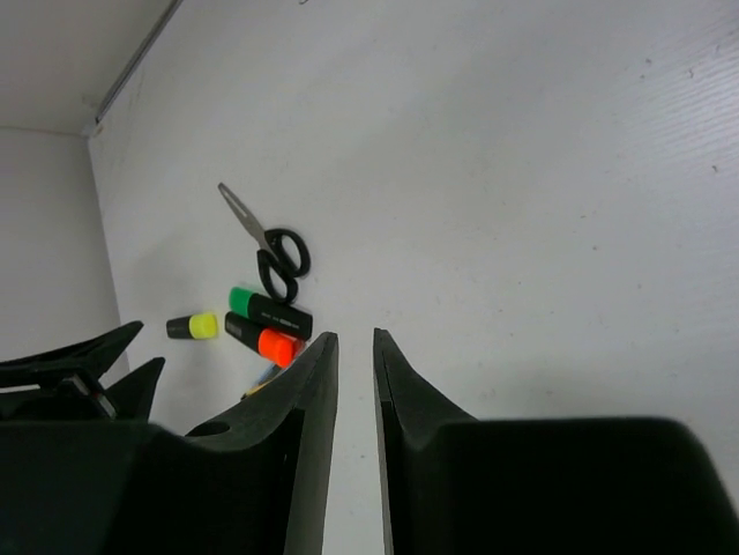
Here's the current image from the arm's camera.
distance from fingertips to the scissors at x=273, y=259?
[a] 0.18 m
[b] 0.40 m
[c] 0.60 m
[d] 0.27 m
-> [d] 0.27 m
